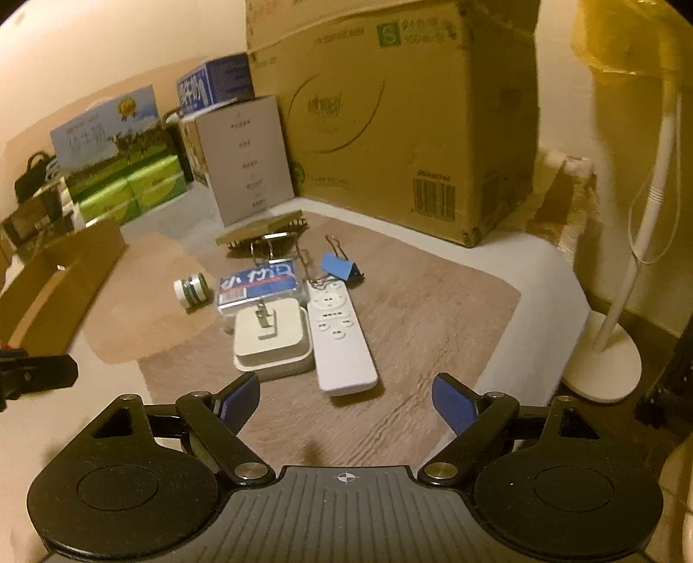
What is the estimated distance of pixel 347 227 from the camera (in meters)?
0.422

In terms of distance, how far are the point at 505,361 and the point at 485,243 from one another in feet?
0.555

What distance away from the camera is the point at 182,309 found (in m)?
0.329

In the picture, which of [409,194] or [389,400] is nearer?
[389,400]

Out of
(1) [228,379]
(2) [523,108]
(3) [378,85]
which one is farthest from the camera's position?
(2) [523,108]

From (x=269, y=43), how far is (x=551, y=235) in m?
0.491

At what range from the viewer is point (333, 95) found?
355 mm

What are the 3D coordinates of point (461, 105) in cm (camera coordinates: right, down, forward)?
(11.1, -18.5, 25.3)

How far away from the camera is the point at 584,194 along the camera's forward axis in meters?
0.422

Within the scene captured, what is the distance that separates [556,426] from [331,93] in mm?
418

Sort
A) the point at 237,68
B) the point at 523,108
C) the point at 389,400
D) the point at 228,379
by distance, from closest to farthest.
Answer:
the point at 389,400
the point at 228,379
the point at 523,108
the point at 237,68

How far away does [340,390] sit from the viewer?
0.695ft

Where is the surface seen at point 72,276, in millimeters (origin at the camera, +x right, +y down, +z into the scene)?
(-376, -32, 328)

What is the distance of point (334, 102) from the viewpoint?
1.177 ft

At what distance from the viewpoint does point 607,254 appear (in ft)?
2.278

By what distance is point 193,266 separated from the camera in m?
0.400

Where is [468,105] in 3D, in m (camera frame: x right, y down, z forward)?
(0.117, -0.184, 0.250)

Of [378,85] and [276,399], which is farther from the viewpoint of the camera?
[378,85]

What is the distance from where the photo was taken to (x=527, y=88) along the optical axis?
12.88 inches

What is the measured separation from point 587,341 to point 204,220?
974 mm

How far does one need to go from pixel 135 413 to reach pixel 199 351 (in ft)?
0.721

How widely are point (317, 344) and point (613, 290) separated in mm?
960
